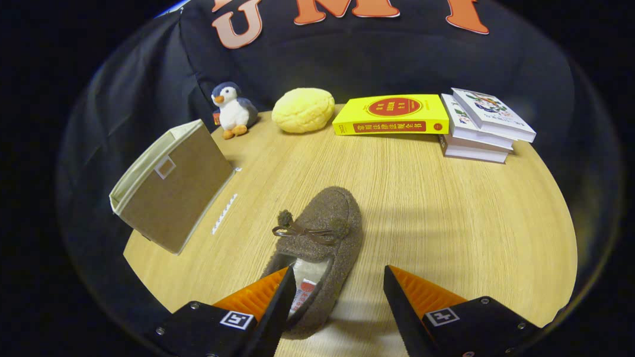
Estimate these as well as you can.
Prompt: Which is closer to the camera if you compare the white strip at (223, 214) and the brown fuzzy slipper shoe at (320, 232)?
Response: The closer one is the brown fuzzy slipper shoe.

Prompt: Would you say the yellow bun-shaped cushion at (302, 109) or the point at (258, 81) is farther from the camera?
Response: The point at (258, 81) is further away.

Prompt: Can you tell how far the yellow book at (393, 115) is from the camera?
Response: 14.9 inches or so.

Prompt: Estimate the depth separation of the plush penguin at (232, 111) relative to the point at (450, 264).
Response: The plush penguin at (232, 111) is farther by 15.3 inches.

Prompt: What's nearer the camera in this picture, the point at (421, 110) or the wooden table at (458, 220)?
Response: I'd say the wooden table at (458, 220).

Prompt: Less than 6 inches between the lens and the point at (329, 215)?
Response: no

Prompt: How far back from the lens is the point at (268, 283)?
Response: Close to 4.4 inches.

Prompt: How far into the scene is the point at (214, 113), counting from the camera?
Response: About 24.1 inches.

